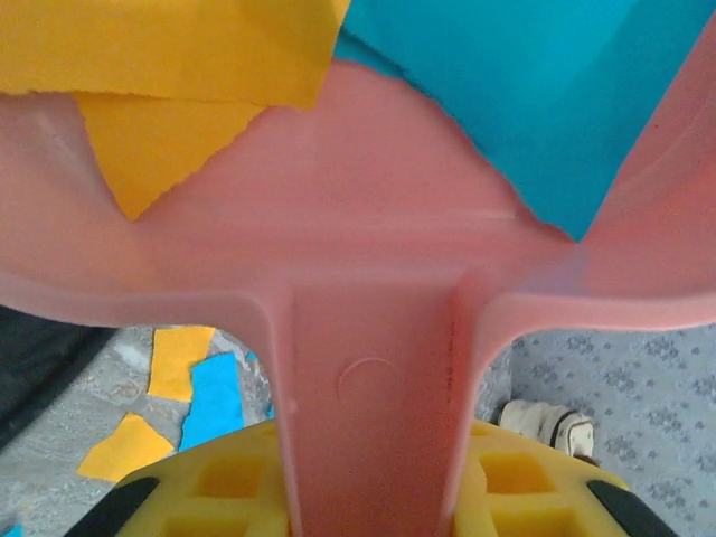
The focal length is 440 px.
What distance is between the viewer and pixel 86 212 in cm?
7.1

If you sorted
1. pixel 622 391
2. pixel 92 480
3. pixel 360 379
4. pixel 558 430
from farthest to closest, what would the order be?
pixel 622 391 → pixel 558 430 → pixel 92 480 → pixel 360 379

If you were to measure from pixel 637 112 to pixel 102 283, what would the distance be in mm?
84

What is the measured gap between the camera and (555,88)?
2.83 inches

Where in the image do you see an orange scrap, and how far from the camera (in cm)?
(169, 57), 7.0 cm

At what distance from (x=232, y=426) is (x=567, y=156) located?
0.379 meters

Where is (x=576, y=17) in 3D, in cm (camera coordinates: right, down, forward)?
(3.4, -4.0, 6.8)

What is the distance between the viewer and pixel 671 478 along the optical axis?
68.2 centimetres

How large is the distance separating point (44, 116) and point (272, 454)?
6.7 centimetres

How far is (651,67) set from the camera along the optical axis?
7.0cm

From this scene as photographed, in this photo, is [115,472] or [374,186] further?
[115,472]

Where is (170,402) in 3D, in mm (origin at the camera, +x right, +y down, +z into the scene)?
(-153, 105, 345)

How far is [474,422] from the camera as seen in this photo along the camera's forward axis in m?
0.080

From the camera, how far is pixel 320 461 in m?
0.062

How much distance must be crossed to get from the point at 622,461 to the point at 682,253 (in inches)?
32.99

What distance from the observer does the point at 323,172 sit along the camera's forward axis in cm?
7.6

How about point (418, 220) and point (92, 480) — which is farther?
point (92, 480)

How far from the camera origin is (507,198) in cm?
7.6

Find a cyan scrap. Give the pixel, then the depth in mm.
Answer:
(503, 91), 72 mm

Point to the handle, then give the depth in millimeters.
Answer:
(375, 392), 59 millimeters
